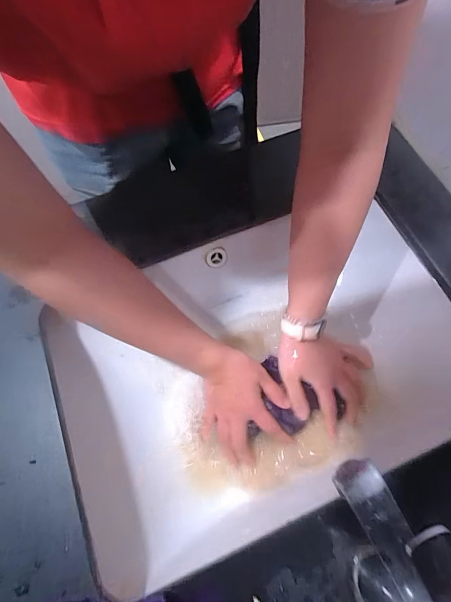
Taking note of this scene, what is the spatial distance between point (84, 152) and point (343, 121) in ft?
1.257

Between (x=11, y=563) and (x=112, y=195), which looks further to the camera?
(x=112, y=195)

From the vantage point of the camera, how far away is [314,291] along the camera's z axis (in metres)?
0.366

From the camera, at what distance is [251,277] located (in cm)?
47.2

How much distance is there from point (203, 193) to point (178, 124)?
0.106m

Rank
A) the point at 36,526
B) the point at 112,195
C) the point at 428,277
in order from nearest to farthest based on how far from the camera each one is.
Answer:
1. the point at 36,526
2. the point at 428,277
3. the point at 112,195

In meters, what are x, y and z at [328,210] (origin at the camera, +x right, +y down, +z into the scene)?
(0.104, -0.090, 0.320)

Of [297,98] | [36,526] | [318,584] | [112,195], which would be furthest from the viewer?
[297,98]

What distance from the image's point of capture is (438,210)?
0.395 m

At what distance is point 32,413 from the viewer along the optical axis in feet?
1.073

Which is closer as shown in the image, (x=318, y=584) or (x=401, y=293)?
(x=318, y=584)

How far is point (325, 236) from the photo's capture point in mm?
335

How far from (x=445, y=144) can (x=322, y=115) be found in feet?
0.699

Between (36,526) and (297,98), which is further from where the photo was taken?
(297,98)

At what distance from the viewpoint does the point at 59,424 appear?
0.328 metres

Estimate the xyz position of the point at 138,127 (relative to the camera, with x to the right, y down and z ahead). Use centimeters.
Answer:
(-12.4, -25.2, 48.5)

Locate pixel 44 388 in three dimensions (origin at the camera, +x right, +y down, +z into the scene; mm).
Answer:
(-181, 88, 336)

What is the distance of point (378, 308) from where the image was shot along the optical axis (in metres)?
0.444

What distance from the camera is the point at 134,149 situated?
51.0 cm

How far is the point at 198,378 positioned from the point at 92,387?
0.135 m

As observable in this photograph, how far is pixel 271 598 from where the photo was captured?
263 millimetres

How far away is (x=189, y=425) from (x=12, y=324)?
24.2 centimetres

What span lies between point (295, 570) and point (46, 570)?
0.701ft
